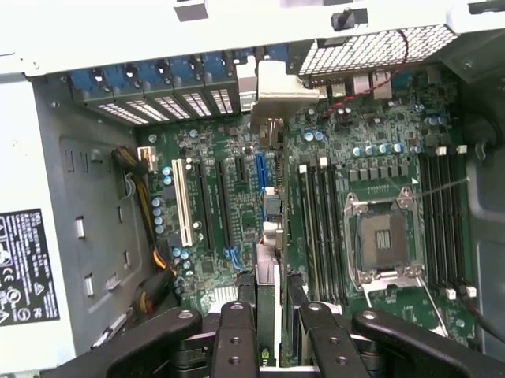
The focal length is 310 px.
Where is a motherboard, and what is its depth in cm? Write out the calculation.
Pixel: (374, 177)
Endpoints: (169, 246), (467, 203)
Span in the image = √((467 − 169)² + (246 − 203)²) = 301 px
Actual span ≈ 30.8 cm
Depth = focal length × actual span ÷ span in the image = 310 × 30.8 ÷ 301 = 31.7 cm
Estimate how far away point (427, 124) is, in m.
0.310
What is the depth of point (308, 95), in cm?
11.6
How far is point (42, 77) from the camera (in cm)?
17.6
